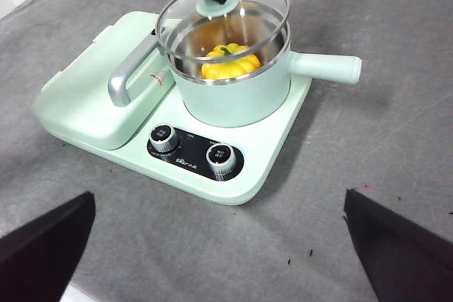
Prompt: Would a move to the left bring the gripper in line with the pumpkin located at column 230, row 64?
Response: no

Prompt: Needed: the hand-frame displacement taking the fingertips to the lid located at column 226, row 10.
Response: right by 0.9 cm, up by 4.9 cm, forward by 32.0 cm

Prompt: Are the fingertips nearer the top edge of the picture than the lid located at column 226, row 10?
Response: no

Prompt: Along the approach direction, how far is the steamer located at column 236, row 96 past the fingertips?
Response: ~27.4 cm

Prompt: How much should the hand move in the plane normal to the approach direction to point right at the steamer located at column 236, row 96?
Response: right by 2.0 cm, down by 4.4 cm

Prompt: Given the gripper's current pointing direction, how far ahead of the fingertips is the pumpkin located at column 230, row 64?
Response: ~28.3 cm

